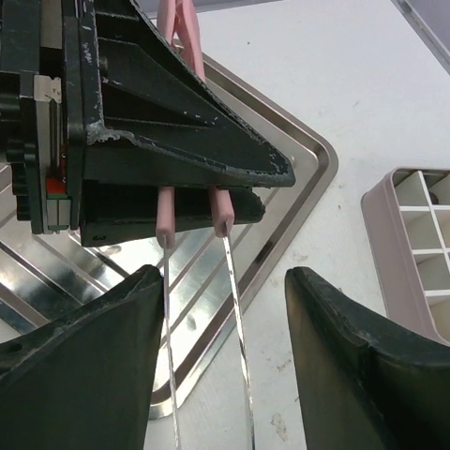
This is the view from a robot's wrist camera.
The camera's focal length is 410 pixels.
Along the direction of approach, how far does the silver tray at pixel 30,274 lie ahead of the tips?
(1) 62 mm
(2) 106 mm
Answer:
2
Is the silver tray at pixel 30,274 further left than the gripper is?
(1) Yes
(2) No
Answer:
1
